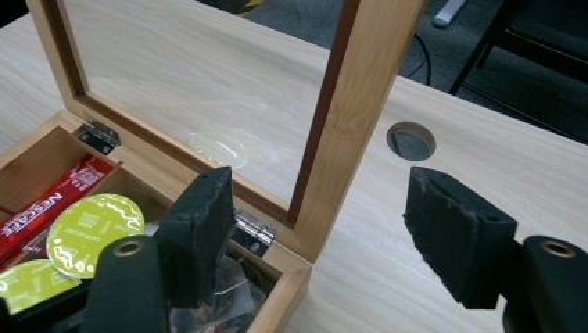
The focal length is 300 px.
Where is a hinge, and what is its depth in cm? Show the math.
Location: (254, 235)
Endpoints: (242, 245), (257, 219)
Apparent size = √((257 - 242)² + (245 - 219)²) = 30 px
True size ≈ 1.9 cm
Distance from the camera = focal length · true size / apparent size = 300 · 1.9 / 30 = 19.0 cm
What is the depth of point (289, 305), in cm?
16.4
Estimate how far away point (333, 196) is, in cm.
14.1
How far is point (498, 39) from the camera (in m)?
0.800
